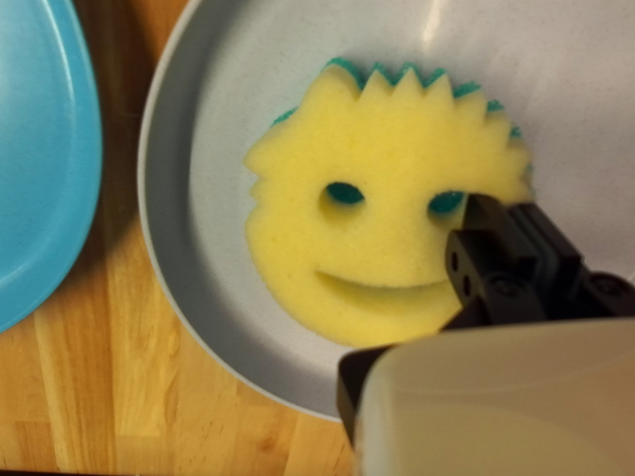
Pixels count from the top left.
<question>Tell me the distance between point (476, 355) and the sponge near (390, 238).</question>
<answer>8.2 centimeters.</answer>
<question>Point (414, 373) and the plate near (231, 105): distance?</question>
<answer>13.4 centimeters.</answer>
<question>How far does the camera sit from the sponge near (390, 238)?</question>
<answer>15.5 centimeters.</answer>
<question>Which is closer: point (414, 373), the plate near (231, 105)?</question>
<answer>Point (414, 373).</answer>
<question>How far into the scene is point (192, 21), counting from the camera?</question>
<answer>14.3 centimeters.</answer>
